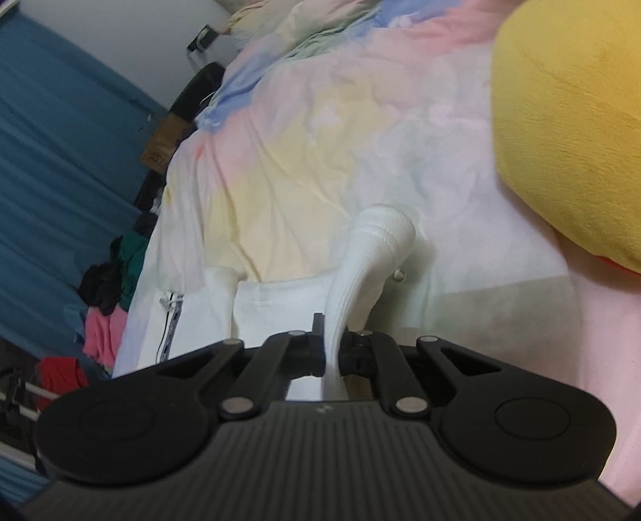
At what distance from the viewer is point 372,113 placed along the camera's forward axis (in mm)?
297

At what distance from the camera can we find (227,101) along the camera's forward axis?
2.285ft

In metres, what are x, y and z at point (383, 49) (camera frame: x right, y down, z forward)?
(0.075, -0.268, 0.324)

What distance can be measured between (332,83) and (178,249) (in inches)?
14.69

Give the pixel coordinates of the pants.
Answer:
(277, 308)

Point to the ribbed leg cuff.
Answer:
[381, 237]

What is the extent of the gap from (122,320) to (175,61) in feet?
4.409

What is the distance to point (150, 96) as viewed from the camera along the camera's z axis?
149.3 centimetres

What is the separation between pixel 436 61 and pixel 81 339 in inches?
67.61

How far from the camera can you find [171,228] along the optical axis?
53.4 cm

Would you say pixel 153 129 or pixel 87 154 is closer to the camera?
pixel 87 154

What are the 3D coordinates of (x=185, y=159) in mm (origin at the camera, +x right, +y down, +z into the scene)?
(-336, -221, 627)

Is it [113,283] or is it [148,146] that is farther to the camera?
[148,146]

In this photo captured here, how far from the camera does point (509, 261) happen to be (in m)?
0.153

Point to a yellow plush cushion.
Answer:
(568, 132)

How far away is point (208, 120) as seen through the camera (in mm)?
693

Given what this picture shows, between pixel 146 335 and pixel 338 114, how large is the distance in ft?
1.513

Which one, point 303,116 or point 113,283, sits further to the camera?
point 113,283

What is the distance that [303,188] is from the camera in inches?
12.94

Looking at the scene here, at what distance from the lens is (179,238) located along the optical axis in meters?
0.497
